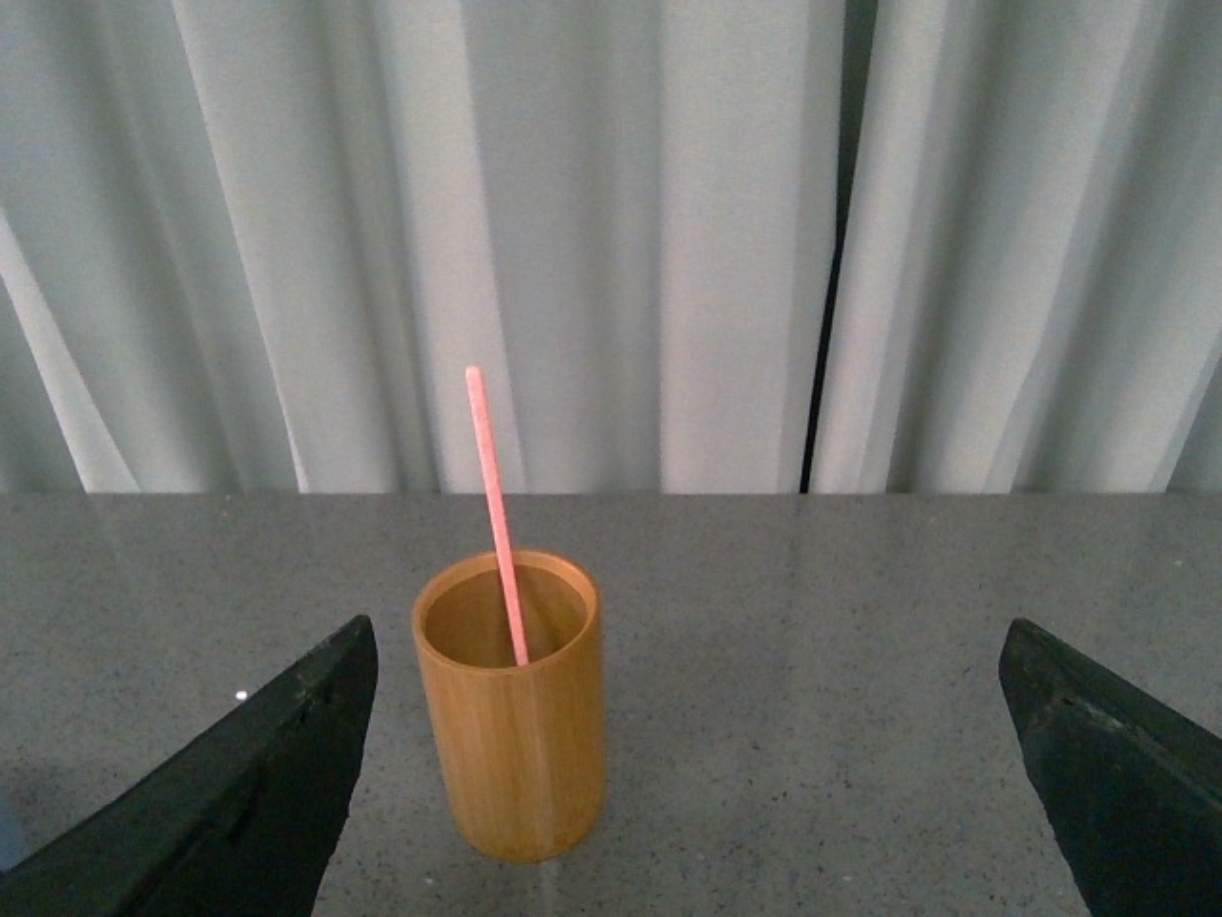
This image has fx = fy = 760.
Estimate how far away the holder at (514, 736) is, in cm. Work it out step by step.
Physical size ≈ 7.6 cm
Opposite edges: (429, 709), (603, 703)
Apparent size = √((603 - 429)² + (709 - 703)²) = 174 px
Distance from the camera = focal length × physical size / apparent size = 760 × 7.6 / 174 = 33.2 cm
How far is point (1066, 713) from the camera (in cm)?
8.5
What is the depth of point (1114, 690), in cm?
8.2
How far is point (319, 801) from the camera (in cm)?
8.6
